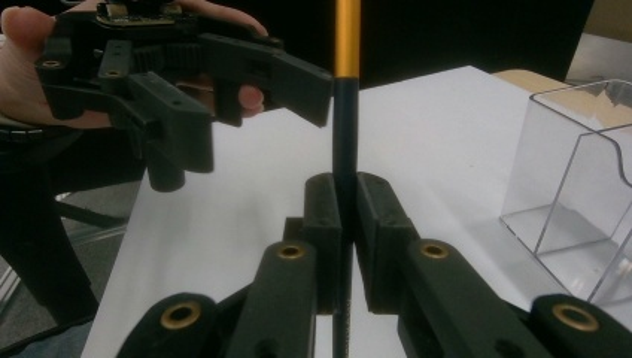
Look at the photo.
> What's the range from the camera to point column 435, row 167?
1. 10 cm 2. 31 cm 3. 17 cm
2
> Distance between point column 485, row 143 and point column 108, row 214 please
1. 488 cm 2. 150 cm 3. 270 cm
2
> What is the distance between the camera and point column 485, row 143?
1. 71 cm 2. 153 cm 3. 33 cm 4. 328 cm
3
